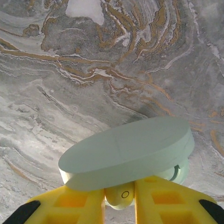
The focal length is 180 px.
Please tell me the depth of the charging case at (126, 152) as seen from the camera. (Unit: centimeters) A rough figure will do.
7 centimeters or so.

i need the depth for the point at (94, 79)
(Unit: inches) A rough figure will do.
The camera is 4 inches from the point at (94, 79).

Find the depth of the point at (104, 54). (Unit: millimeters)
Approximately 105 millimeters.

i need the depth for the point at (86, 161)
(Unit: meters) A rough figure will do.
0.08 meters.

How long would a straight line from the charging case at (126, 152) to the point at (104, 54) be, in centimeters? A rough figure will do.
Looks like 6 centimeters.

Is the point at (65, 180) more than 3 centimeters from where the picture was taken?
yes

